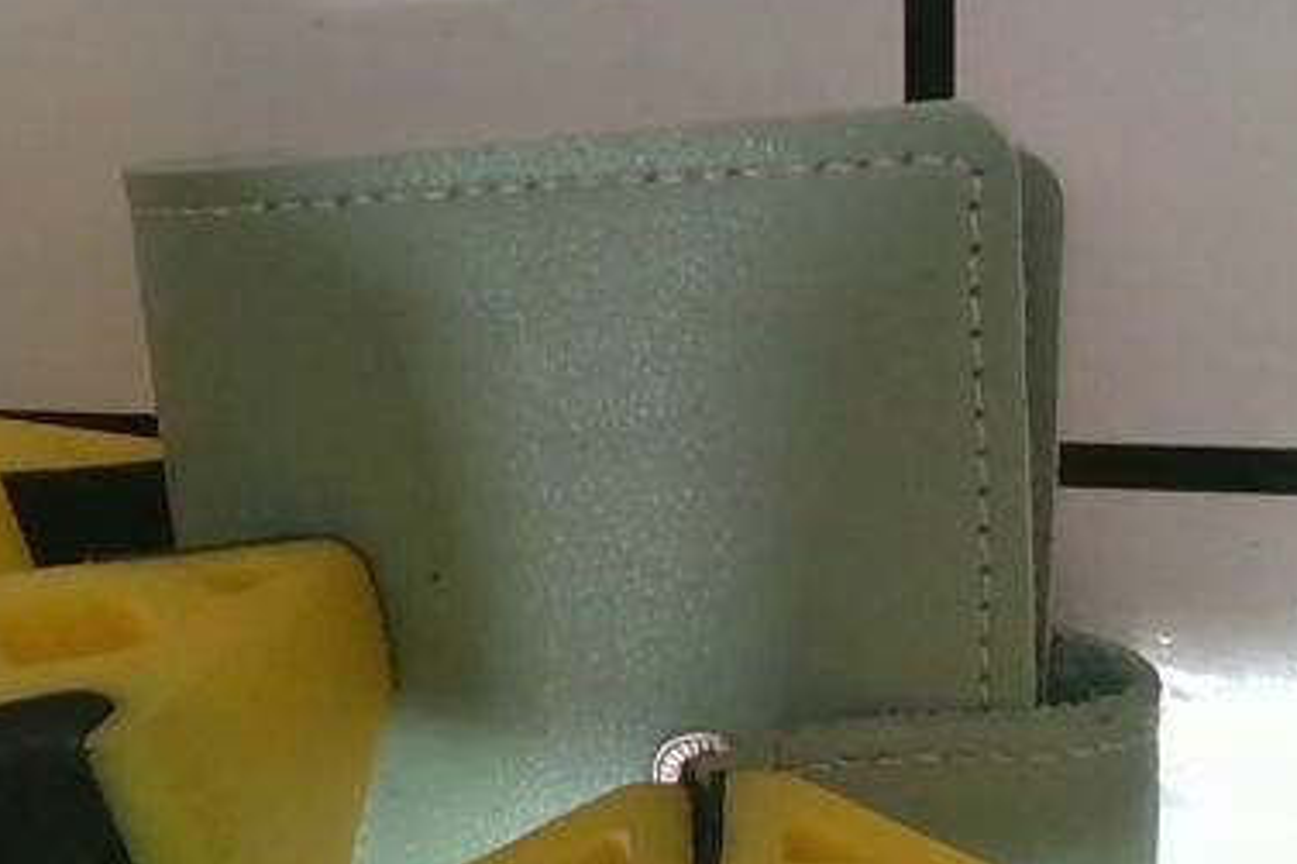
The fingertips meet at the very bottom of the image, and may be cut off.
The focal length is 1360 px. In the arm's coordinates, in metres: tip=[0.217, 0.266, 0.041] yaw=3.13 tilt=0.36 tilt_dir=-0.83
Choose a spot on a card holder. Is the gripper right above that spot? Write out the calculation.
Card holder: pixel (669, 414)
Where the gripper would land: (757, 752)
Error right in the picture ≈ -0.006 m
Error up in the picture ≈ 0.028 m
Picture right, in the arm's axes = (cos(yaw), sin(yaw)) = (cos(3.13), sin(3.13)) = (-1.000, 0.012)
Picture up, in the arm's axes = (-sin(yaw), cos(yaw)) = (-0.012, -1.000)
Move = error right * picture right + error up * picture up = -0.006 * (-1.000, 0.012) + 0.028 * (-0.012, -1.000) = (0.006, -0.028) m
Target = tip + move = (0.217, 0.266) + (0.006, -0.028) = (0.223, 0.238) m
Length of the move = sqrt(0.006^2 + (-0.028)^2) = 0.029 m
Lined up (within 0.02 m)? 0.029 >= 0.02, so no
